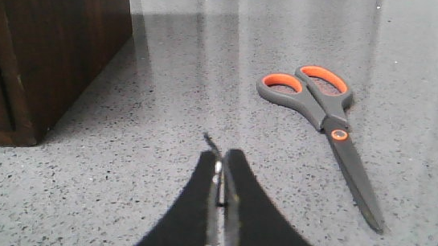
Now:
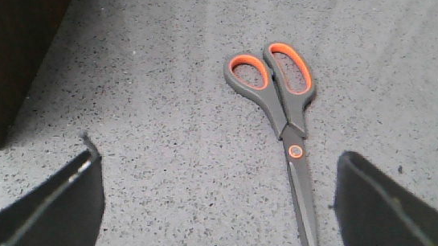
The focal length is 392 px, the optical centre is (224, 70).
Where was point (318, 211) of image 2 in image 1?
[374, 185]
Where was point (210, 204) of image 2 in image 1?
hidden
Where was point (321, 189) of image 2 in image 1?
[373, 168]
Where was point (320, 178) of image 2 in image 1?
[371, 160]
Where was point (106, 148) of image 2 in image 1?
[141, 142]
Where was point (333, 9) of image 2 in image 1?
[361, 49]
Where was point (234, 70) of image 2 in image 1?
[267, 85]
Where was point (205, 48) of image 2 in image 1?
[238, 77]
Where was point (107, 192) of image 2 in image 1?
[142, 173]
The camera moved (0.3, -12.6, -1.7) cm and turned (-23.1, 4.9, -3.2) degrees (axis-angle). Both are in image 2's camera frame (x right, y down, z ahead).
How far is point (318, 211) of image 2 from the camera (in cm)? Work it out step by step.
In image 1: (374, 185)
Lens distortion: small
With the camera's turn undone = (374, 185) rotated by (23.1, -4.9, 3.2) degrees = (330, 29)
Shift in y = 29 − 211 = -182 px
Pixels from centre = 29 − 70 = -41 px
Depth = (focal length × move down − pixels from centre × move ahead) / shift = (392 × (-12.6) − (-41) × (-1.7)) / (-182) = (-4939.2 − 69.7) / (-182) = -5008.9 / (-182) = 27.5 cm
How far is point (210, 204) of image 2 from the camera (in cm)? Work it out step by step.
In image 1: hidden, so can't triangulate
Depth ≈ 27.2 cm
